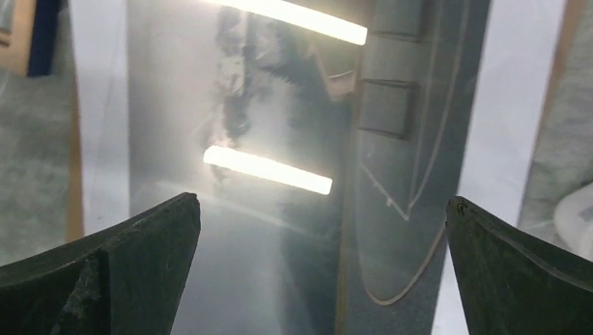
depth of point (418,227)
Answer in a sentence.
In camera coordinates, point (418,227) has a depth of 10.2 inches.

What is the depth value of point (301,290)? Answer in a sentence.
The estimated depth of point (301,290) from the camera is 11.6 inches.

I want to know how far point (491,299) is from the camera. Answer in a sentence.
The distance between the camera and point (491,299) comes out to 4.0 inches.

Report the depth value at point (218,238). Answer in a sentence.
Relative to the camera, point (218,238) sits at a depth of 11.9 inches.

which one is more distant point (513,235) or point (409,266)
Answer in a sentence.
When point (513,235) and point (409,266) are compared by camera distance, the farther is point (409,266).

Guess how far point (409,114) is from the lens. Answer in a sentence.
The distance from the camera to point (409,114) is 9.6 inches.

Give the 3D distance separating point (409,114) and point (491,299). Answer in a sentence.
distance from point (409,114) to point (491,299) is roughly 6.2 inches

Point (409,266) from point (218,238), distance? Answer in a sentence.
The distance of point (409,266) from point (218,238) is about 5.2 inches.

